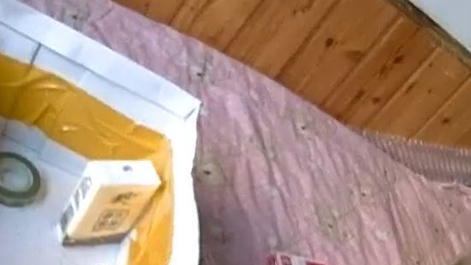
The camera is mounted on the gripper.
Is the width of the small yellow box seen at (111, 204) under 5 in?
Yes.
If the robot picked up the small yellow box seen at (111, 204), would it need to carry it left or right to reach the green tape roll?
Left.
